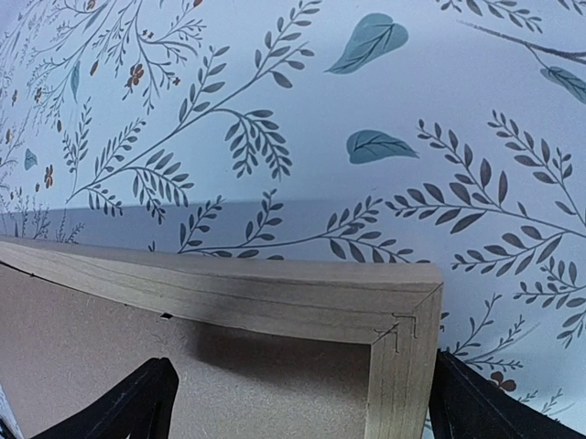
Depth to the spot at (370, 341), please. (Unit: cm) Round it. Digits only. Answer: 8
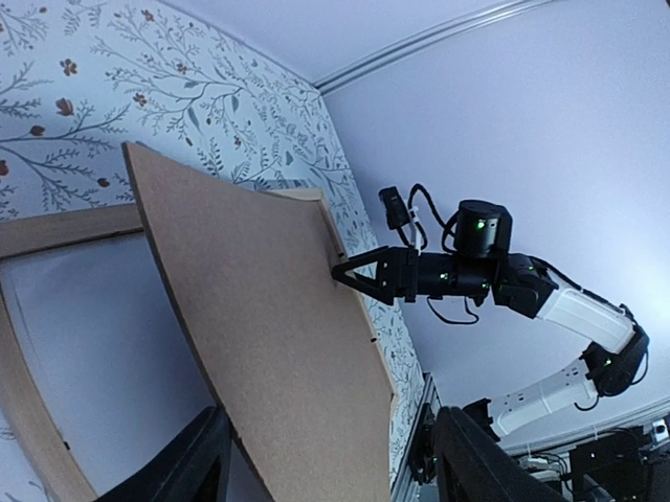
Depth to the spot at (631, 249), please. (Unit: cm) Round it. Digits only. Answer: 60
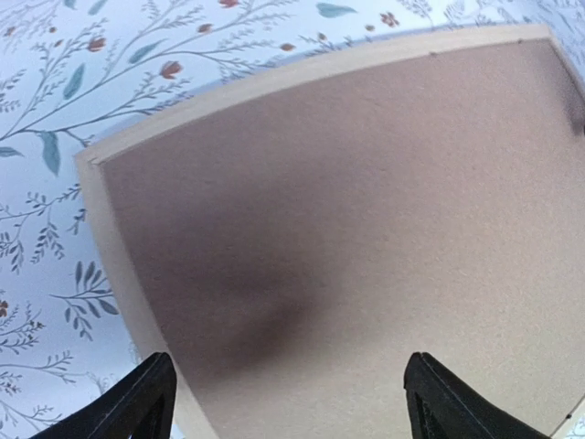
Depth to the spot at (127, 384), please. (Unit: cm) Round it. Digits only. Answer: 7
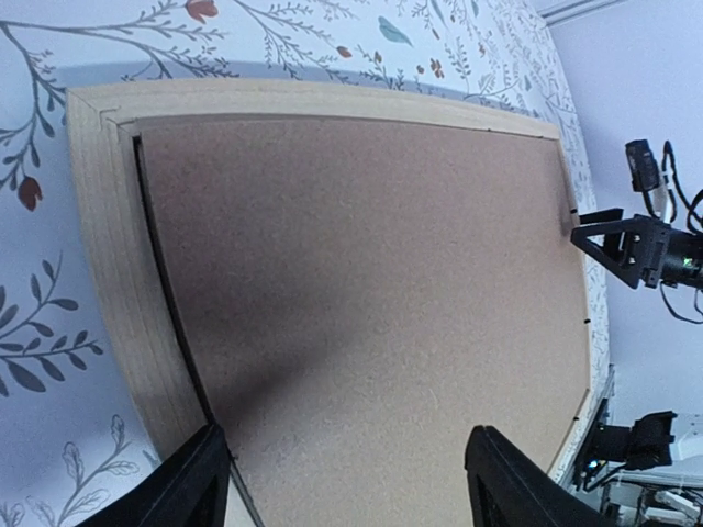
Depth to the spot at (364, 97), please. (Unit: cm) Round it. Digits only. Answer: 17
